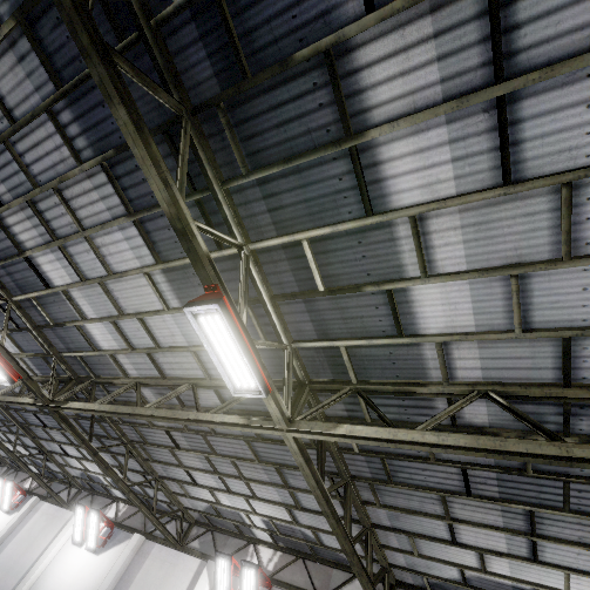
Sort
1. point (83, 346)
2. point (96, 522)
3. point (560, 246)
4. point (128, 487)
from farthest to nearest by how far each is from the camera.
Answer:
point (96, 522) → point (128, 487) → point (83, 346) → point (560, 246)

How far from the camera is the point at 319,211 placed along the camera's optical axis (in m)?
5.05

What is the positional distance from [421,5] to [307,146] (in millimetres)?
1612

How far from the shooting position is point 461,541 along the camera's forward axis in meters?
8.04

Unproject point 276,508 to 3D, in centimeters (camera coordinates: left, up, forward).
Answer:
(57, -624, 1052)

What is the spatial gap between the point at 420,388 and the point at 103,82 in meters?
5.66

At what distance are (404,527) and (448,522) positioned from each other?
49.8 inches

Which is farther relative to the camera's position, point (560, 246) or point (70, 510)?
point (70, 510)

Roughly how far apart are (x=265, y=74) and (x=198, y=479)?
37.1 feet

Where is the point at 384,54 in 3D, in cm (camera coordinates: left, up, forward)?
(-85, 233, 393)

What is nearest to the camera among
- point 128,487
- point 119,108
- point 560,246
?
point 119,108

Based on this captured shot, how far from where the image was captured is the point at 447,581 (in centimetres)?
911

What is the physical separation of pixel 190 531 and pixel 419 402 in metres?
11.8

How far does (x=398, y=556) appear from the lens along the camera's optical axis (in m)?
9.44

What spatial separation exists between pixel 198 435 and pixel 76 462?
9.78 metres

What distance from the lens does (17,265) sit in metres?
8.38

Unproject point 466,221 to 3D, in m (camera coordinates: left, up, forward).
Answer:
(-1.92, 0.82, 4.51)

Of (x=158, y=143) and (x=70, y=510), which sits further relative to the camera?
(x=70, y=510)

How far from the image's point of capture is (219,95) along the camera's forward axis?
460 centimetres

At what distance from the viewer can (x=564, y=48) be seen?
351 centimetres

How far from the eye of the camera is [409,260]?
4.99 metres

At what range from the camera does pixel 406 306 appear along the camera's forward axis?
5.38m

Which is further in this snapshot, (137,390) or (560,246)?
(137,390)
